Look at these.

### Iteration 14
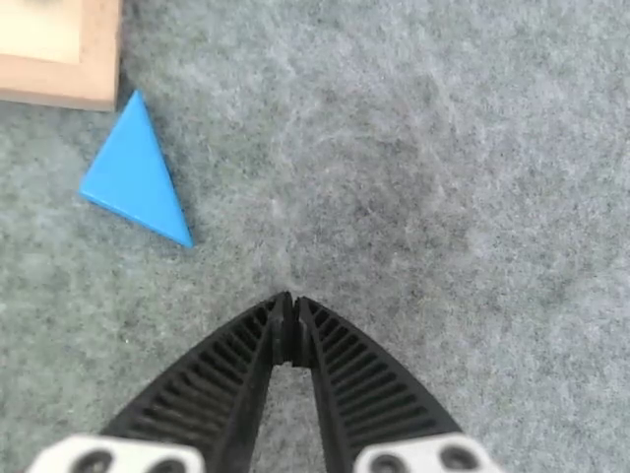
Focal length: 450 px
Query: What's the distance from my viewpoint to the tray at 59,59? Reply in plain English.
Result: The estimated depth of the tray at 59,59 from the camera is 13.0cm.
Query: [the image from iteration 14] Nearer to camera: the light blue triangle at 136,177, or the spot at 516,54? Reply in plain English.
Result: Of the light blue triangle at 136,177 and the spot at 516,54, the lower depth value goes to the light blue triangle at 136,177.

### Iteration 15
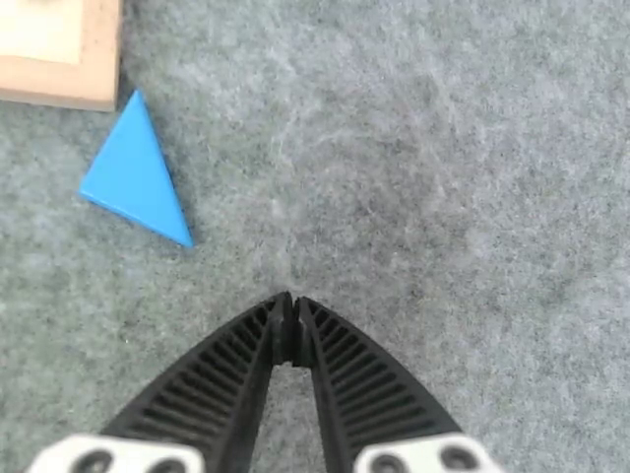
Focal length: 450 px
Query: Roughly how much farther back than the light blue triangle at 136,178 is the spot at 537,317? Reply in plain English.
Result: With the light blue triangle at 136,178 set to zero depth, the spot at 537,317 sits at 5.4cm.
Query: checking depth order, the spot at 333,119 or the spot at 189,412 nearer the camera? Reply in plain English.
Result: Of the two, the spot at 333,119 and the spot at 189,412, the one nearest the camera is the spot at 189,412.
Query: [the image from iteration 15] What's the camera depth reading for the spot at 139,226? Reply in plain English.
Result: The spot at 139,226 has a depth from the camera of 13.8cm.
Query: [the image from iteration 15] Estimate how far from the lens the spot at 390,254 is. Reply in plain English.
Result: The camera's distance to the spot at 390,254 comes out to 16.6cm.

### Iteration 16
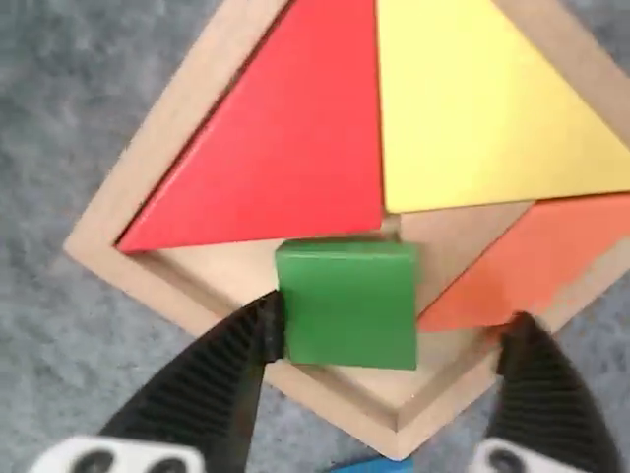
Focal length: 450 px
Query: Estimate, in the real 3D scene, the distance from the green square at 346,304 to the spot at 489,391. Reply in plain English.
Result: The green square at 346,304 and the spot at 489,391 are 7.2cm apart.
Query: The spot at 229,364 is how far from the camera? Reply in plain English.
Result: In camera coordinates, the spot at 229,364 has a depth of 9.9cm.

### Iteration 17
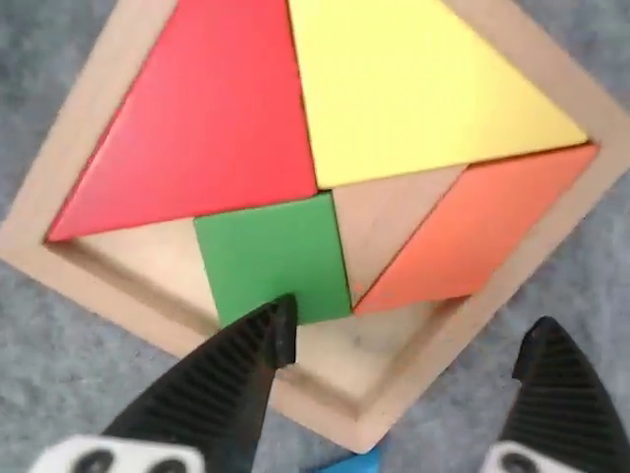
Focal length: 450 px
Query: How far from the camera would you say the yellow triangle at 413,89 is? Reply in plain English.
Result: The yellow triangle at 413,89 has a depth from the camera of 10.9cm.
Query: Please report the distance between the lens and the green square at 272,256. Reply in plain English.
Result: The distance between the lens and the green square at 272,256 is 12.4cm.

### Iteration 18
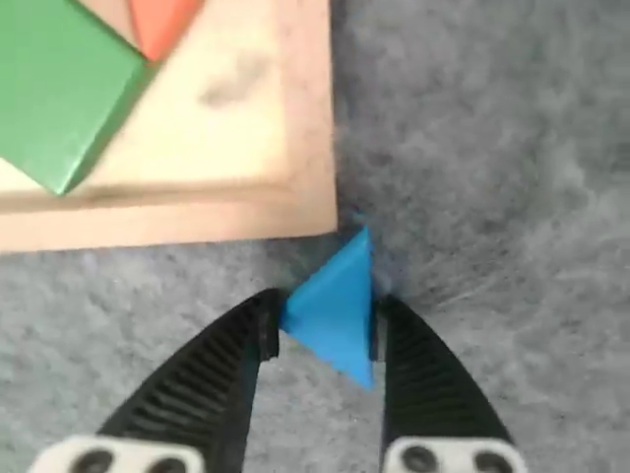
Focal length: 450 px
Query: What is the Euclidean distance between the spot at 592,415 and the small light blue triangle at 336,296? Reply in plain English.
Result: A string stretched from the spot at 592,415 to the small light blue triangle at 336,296 would measure 9.2cm.
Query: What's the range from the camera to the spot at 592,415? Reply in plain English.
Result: The depth of the spot at 592,415 is 13.9cm.
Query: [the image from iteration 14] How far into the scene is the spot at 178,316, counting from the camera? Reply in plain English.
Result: From the lens, the spot at 178,316 is about 13.8cm away.
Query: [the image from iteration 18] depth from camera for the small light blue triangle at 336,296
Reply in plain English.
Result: Measured from the camera, the small light blue triangle at 336,296 is 12.0cm away.
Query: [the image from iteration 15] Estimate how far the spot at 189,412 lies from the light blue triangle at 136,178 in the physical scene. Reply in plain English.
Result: distance from the light blue triangle at 136,178 to the spot at 189,412 is roughly 7.2cm
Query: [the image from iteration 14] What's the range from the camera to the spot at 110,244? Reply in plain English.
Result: Along the camera's viewing axis, the spot at 110,244 is 13.4cm out.
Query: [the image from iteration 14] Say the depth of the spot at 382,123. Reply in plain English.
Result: The spot at 382,123 is at a depth of 17.2cm.
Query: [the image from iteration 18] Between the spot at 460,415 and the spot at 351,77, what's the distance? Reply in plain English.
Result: Between the spot at 460,415 and the spot at 351,77, the distance is 7.3cm.
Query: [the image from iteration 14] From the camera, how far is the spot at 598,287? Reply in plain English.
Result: The camera is separated from the spot at 598,287 by 19.6cm.
